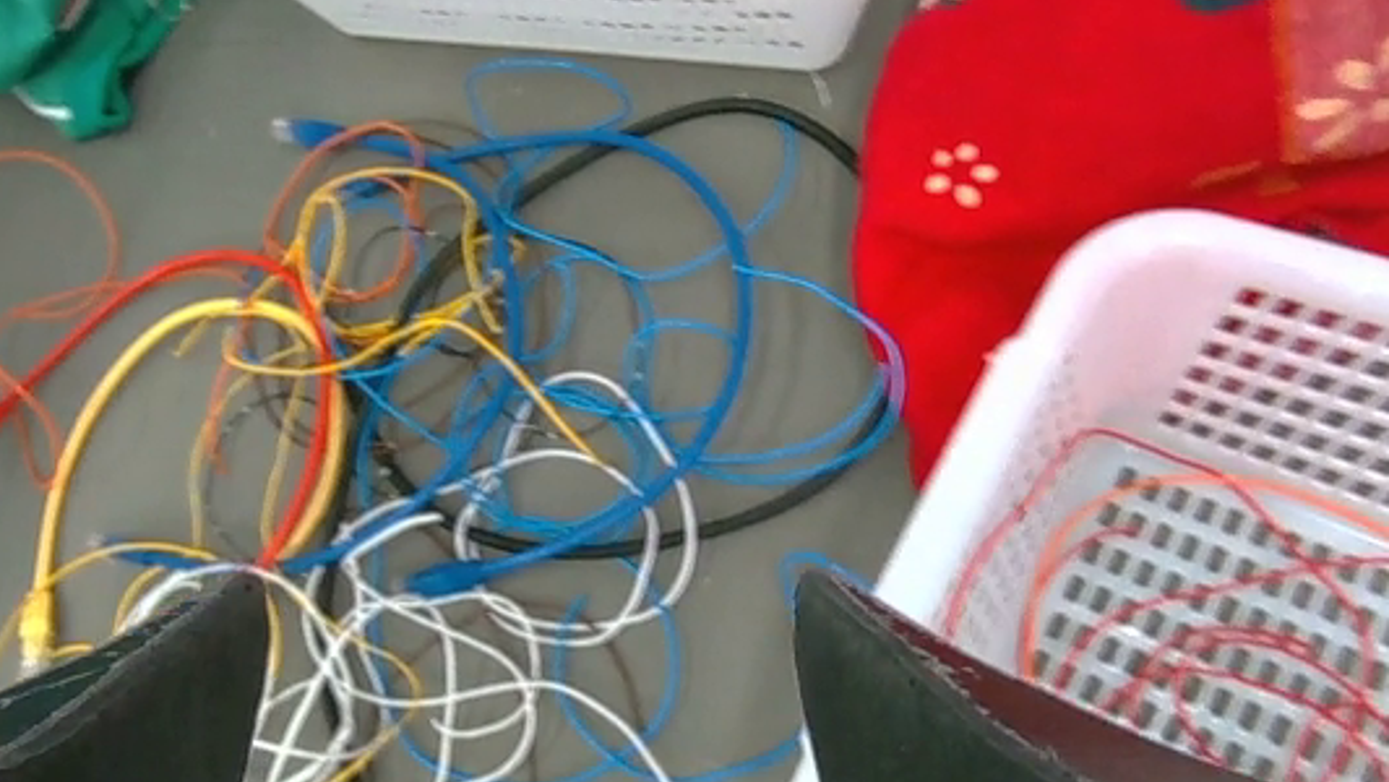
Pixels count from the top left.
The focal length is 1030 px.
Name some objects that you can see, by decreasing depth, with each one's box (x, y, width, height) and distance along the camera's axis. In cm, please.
- orange string: [198, 120, 227, 352]; 50.4 cm
- white cable: [453, 370, 245, 276]; 45.6 cm
- orange string: [1019, 469, 370, 211]; 38.1 cm

